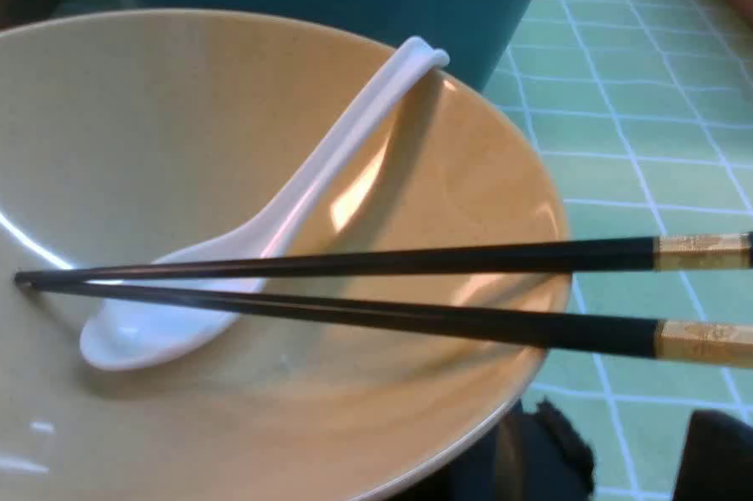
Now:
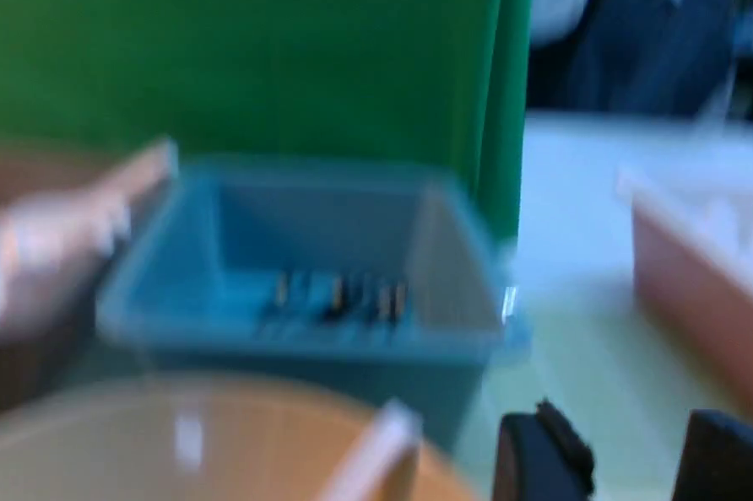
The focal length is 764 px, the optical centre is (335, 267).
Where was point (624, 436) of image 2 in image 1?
[659, 102]
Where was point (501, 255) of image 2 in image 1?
out of view
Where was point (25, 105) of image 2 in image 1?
out of view
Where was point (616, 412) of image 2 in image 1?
[654, 78]
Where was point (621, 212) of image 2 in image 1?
out of view
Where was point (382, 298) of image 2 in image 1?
out of view
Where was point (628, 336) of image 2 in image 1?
[677, 1]
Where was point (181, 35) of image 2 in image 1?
out of view
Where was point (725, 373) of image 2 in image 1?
out of view
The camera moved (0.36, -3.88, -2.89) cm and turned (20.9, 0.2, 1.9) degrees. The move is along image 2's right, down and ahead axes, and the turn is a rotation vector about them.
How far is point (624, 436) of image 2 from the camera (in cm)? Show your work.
Match in image 1: (659, 102)
Lens distortion: small
Corrected for the turn = (659, 102) rotated by (-20.9, -0.2, -1.9) degrees = (651, 374)
Shift in y = 374 − 436 = -62 px
Pixels from centre = 374 − 267 = 107 px
Depth = (focal length × move down − pixels from centre × move ahead) / shift = (764 × (-3.88) − 107 × (-2.89)) / (-62) = (-2964.32 − (-309.23)) / (-62) = -2655.09 / (-62) = 42.8 cm
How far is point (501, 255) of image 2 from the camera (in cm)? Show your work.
Match in image 1: out of view, so can't triangulate
Depth ≈ 64.0 cm
